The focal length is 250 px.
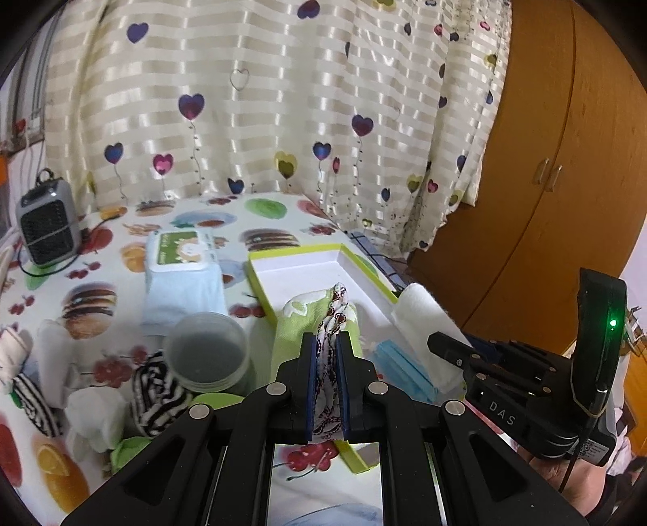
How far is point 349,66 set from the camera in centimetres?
46.6

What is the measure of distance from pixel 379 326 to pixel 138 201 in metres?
0.553

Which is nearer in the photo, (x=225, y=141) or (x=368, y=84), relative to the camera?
(x=225, y=141)

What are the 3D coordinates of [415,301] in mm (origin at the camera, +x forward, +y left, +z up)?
(223, -87, -25)

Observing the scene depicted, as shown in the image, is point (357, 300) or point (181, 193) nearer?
point (357, 300)

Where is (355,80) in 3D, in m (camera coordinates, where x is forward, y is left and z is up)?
(0.505, -0.085, 0.510)

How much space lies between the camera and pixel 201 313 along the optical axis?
0.189 meters

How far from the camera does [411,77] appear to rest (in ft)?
1.727

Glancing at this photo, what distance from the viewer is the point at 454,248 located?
0.900 meters

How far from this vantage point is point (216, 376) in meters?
0.154

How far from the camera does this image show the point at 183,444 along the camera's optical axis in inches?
1.94

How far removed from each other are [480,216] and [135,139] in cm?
107.6

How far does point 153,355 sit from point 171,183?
17.67 inches

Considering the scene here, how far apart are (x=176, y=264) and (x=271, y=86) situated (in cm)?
46.6

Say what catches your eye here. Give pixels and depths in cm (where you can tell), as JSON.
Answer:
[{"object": "patterned white-and-brown cloth", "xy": [338, 308], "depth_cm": 14.4}, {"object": "green cloth", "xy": [299, 324], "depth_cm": 14.4}, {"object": "heart-print curtain", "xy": [283, 101], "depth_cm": 47.6}, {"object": "green-rimmed white box", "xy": [307, 267], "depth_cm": 37.1}, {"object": "wooden wardrobe", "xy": [546, 182]}, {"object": "small grey heater", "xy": [49, 227]}]

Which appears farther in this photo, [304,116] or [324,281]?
[304,116]

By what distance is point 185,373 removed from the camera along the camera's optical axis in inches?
5.77

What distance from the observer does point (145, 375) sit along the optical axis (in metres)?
0.159
